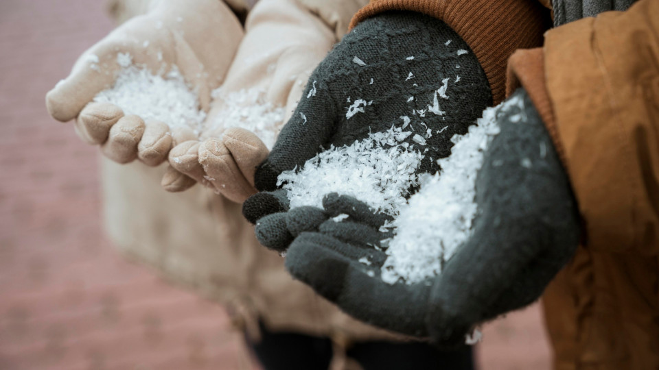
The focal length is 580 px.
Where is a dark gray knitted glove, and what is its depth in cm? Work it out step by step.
Location: (477, 266)
Opposite edges: (320, 294), (572, 196)
Apparent size = √((572 − 320)² + (294 − 196)²) = 270 px
Actual size ≈ 14.5 cm
Depth = focal length × actual size ÷ apparent size = 580 × 14.5 ÷ 270 = 31.1 cm
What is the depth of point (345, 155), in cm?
42.0
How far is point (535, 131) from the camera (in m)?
0.32
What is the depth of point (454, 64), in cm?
41.2
